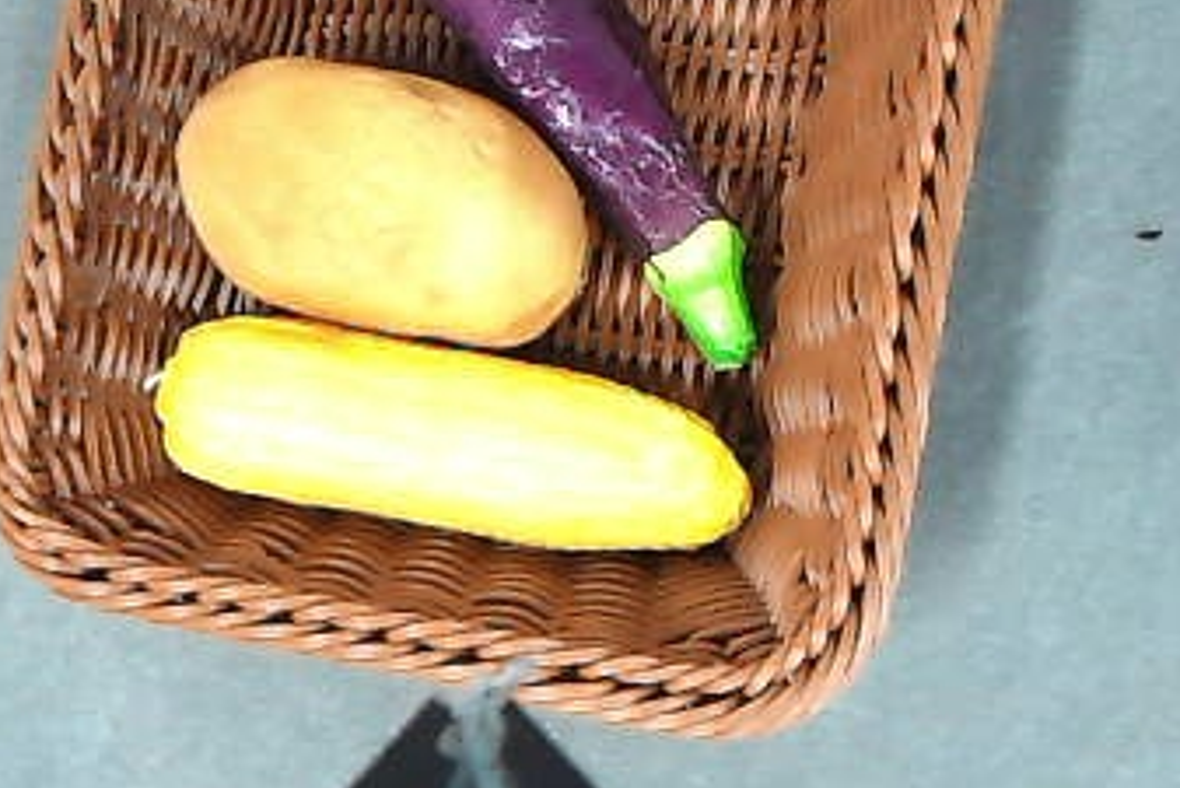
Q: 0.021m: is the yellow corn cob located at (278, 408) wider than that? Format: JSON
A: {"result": true}
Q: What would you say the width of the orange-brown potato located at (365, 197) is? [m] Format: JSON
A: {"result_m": 0.053}
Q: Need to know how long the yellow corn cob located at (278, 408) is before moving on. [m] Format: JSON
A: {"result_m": 0.130}
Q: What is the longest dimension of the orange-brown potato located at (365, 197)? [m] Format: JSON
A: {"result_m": 0.087}
